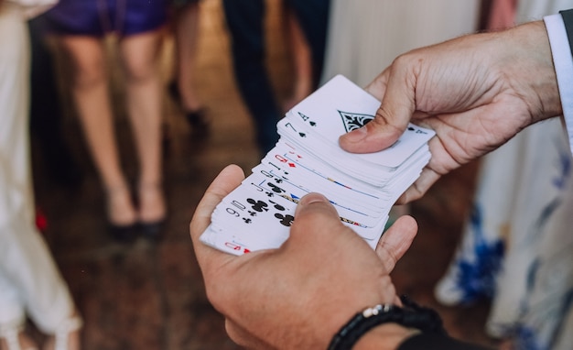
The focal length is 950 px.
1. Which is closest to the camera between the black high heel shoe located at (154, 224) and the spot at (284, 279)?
spot at (284, 279)
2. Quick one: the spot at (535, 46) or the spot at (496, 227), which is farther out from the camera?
spot at (496, 227)
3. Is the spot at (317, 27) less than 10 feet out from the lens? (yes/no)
yes
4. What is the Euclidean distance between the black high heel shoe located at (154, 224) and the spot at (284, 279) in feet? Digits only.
3.6
